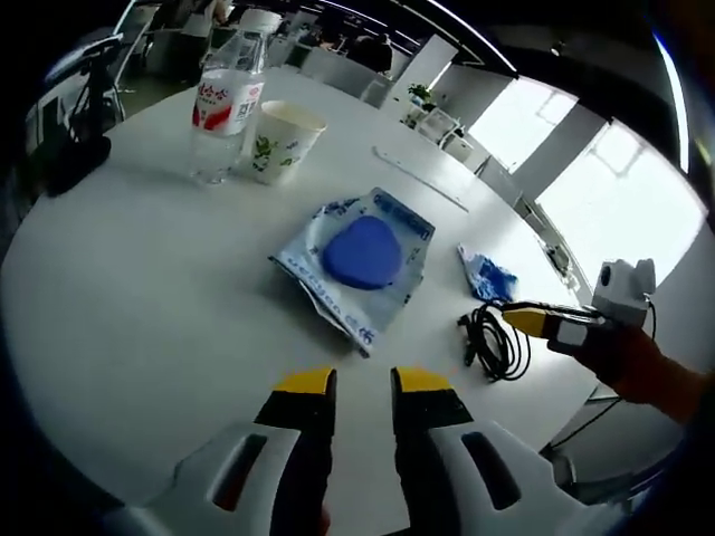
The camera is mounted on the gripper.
The actual distance between the bottle at (227, 103) and the blue pouch at (359, 254) is close to 183 mm.
The distance from the camera to the bottle at (227, 103) is 127 mm.
For the blue pouch at (359, 254), the width is 70 mm.
